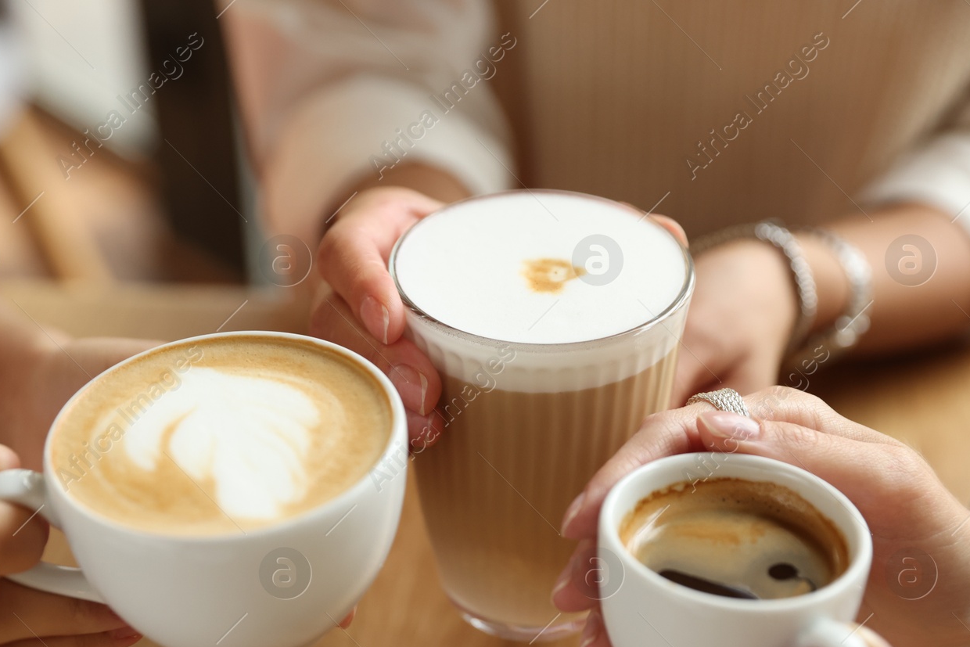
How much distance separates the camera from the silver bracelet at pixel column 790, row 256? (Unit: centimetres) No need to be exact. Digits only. 45
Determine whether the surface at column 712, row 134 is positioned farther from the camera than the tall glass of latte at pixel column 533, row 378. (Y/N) Y
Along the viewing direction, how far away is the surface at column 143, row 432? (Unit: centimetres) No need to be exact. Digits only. 31
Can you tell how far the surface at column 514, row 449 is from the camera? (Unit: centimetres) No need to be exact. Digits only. 34
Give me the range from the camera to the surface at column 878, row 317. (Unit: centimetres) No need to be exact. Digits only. 46
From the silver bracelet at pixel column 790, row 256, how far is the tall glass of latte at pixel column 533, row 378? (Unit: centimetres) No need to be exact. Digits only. 17
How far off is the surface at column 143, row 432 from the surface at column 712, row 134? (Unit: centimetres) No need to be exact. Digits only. 34
